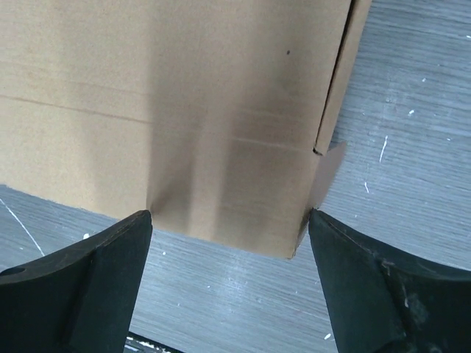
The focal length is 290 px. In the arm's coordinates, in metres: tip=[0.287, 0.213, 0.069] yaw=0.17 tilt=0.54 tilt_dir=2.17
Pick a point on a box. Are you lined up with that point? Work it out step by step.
Box: at (190, 110)
Going straight down, the gripper lands at: (227, 214)
Error right in the image ≈ -0.012 m
Error up in the image ≈ 0.055 m
Image right, in the arm's axes = (cos(yaw), sin(yaw)) = (cos(0.17), sin(0.17)) = (0.986, 0.169)
Image up, in the arm's axes = (-sin(yaw), cos(yaw)) = (-0.169, 0.986)
Move = error right · image right + error up · image up = -0.012 · (0.986, 0.169) + 0.055 · (-0.169, 0.986) = (-0.021, 0.052) m
Goal = tip + move = (0.287, 0.213) + (-0.021, 0.052) = (0.266, 0.265) m
Length of the move = √((-0.021)² + 0.052²) = 0.056 m
Lined up (within 0.02 m)? 0.056 ≥ 0.02, so no
